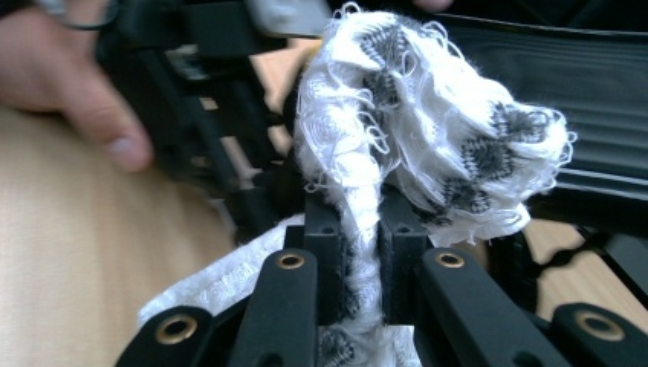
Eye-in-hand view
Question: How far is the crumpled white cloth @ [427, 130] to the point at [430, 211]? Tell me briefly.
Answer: Best guess: 2.4cm.

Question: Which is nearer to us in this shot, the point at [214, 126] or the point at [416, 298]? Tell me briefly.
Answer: Looks like the point at [416, 298].

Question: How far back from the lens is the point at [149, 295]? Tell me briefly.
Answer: 16.7cm, roughly.

